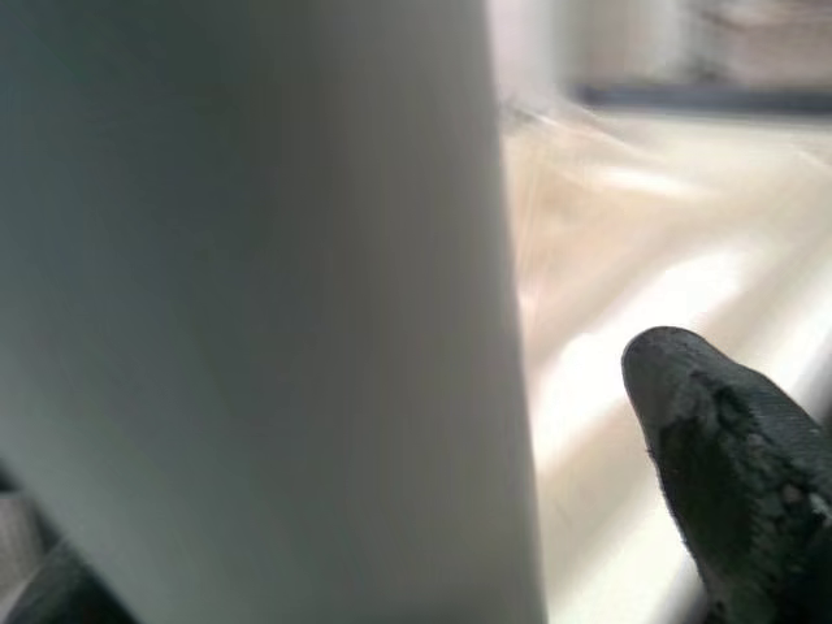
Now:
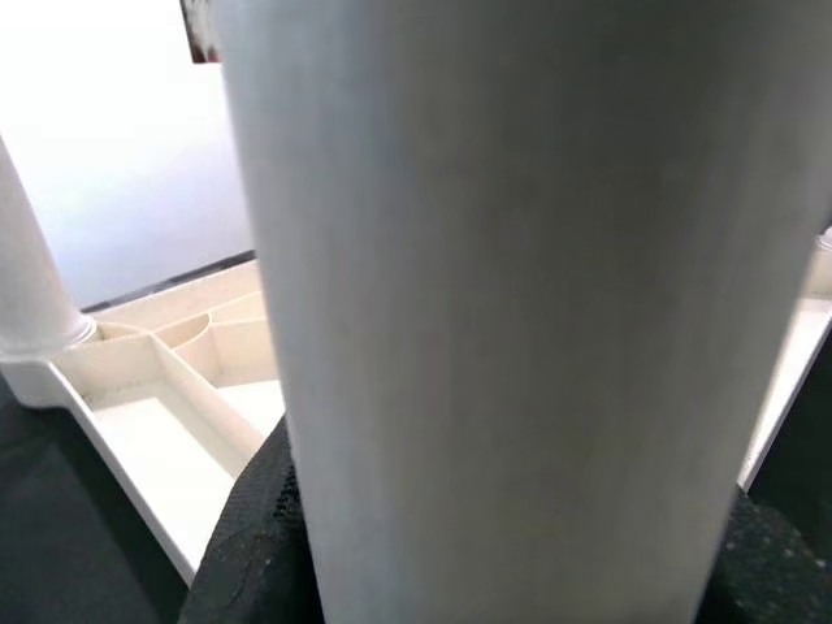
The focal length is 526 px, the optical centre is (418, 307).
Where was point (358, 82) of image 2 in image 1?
out of view
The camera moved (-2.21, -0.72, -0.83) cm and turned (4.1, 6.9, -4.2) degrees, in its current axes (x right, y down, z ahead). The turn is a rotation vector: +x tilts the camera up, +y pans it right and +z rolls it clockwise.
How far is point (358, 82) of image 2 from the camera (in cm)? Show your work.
In image 1: out of view, so can't triangulate
Depth ≈ 4.3 cm
